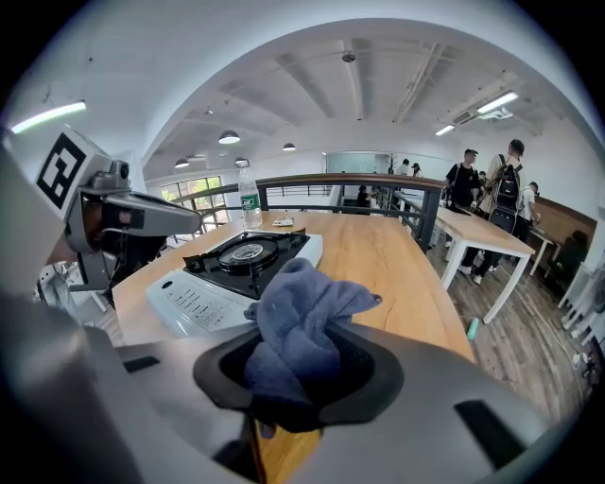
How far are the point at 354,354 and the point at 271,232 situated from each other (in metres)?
0.362

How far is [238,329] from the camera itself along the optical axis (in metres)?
0.079

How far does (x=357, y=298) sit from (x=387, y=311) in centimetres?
17.3

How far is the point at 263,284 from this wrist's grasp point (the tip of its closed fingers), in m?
0.108

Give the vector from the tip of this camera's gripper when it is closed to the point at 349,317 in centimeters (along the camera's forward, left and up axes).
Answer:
(-0.5, -4.3, -0.2)

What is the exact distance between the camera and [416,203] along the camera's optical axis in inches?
44.87

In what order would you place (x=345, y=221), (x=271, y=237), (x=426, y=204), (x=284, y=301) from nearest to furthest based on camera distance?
(x=284, y=301) < (x=271, y=237) < (x=345, y=221) < (x=426, y=204)

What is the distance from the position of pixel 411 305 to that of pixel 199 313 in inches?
13.76

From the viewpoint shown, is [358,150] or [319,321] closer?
[319,321]

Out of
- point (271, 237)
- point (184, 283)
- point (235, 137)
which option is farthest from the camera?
point (235, 137)

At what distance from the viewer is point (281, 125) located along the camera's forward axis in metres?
4.336

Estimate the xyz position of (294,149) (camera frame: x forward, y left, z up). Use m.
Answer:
(5.101, 0.333, 3.948)

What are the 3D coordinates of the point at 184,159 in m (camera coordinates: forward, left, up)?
(3.611, 4.071, 3.044)

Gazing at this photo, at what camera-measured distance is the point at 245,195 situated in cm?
62.8

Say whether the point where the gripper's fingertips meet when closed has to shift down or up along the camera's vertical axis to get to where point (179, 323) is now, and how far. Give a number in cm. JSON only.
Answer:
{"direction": "down", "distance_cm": 4.2}

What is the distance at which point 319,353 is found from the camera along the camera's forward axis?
7.1 cm

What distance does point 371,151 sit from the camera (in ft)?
14.535

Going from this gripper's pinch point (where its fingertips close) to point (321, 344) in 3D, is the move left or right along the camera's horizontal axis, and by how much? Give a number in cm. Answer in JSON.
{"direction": "right", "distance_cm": 1.9}

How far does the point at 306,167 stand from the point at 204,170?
4.110 metres

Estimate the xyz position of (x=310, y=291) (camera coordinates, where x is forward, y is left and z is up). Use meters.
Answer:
(0.095, -0.005, -0.030)

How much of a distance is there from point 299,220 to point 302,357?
70.4 centimetres

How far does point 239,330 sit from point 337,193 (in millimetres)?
5550

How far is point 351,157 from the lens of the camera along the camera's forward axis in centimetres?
482.1

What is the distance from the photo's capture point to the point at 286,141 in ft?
16.293

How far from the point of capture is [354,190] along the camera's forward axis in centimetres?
548.2

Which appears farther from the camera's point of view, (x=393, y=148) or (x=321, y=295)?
(x=393, y=148)

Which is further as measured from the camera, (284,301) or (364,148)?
(364,148)
